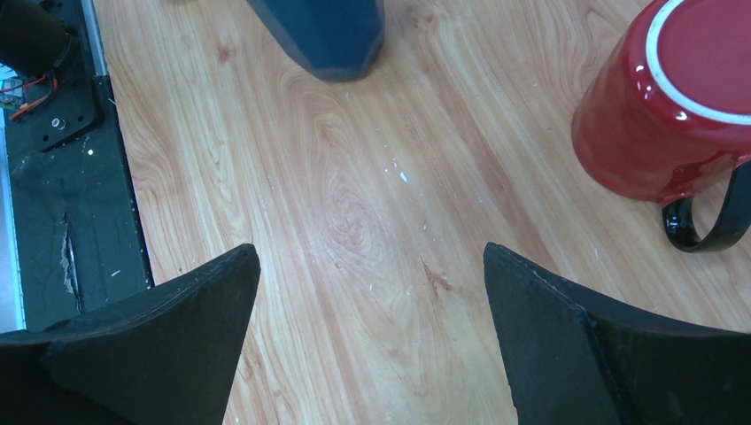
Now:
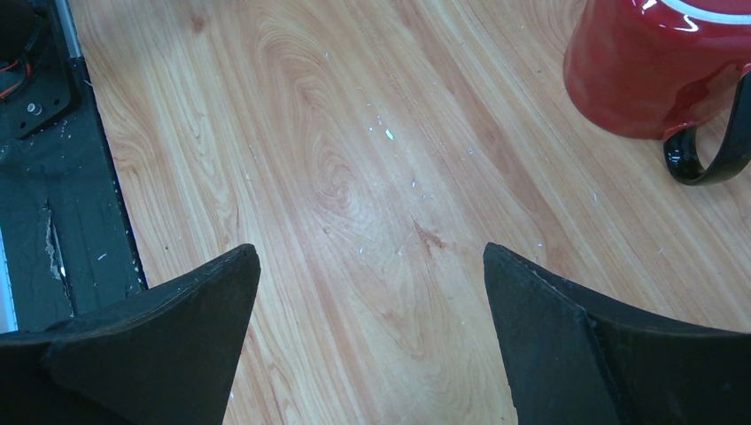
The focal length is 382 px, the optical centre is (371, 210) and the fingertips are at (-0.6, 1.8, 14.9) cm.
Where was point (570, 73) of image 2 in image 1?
[578, 134]
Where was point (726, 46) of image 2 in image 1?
[718, 138]
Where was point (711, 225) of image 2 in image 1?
[703, 288]
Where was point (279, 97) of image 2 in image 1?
[299, 132]
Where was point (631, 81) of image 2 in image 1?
[634, 154]
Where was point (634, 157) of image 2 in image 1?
[634, 217]
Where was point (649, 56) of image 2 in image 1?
[649, 135]
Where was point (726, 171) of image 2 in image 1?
[721, 242]
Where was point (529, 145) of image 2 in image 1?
[536, 198]
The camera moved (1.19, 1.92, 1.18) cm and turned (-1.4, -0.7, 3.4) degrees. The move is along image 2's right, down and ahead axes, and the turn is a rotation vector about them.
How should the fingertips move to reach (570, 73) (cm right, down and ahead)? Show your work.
Same point in image 1: (578, 134)
Lens distortion: small
Corrected for the turn = (578, 134) rotated by (1.4, 0.7, -3.4) degrees = (580, 111)
Disparity in y = 111 − 73 = 38 px
Pixels from centre = 111 − 210 = -99 px
Depth = (focal length × move down − pixels from centre × move ahead) / disparity = (382 × 1.92 − (-99) × 1.18) / 38 = (733.44 − (-116.82)) / 38 = 850.26 / 38 = 22.4 cm
Right of the camera ≈ 11.8 cm
Down from the camera ≈ -8.2 cm
From the fingertips = (right, down, depth) − fingertips = (11.8, -8.2, 22.4) − (-0.6, 1.8, 14.9) = (12.4, -10.0, 7.5) cm
Would the fingertips close on that exact spot? no
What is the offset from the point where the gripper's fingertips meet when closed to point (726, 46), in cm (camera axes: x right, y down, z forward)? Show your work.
Same point in image 1: (718, 138)
Lens distortion: small
Corrected for the turn = (718, 138) rotated by (1.4, 0.7, -3.4) degrees = (723, 106)
Disparity in y = 106 − 46 = 60 px
Pixels from centre = 106 − 210 = -104 px
Depth = (focal length × move down − pixels from centre × move ahead) / disparity = (382 × 1.92 − (-104) × 1.18) / 60 = (733.44 − (-122.72)) / 60 = 856.16 / 60 = 14.3 cm
Right of the camera = (x − centre x) × depth / focal length = (726 − 371) × 14.3 / 382 = 13.3 cm
Down from the camera = (y − centre y) × depth / focal length = (46 − 210) × 14.3 / 382 = -6.1 cm
From the fingertips = (right, down, depth) − fingertips = (13.3, -6.1, 14.3) − (-0.6, 1.8, 14.9) = (13.9, -7.9, -0.6) cm
Would the fingertips close on that exact spot? no
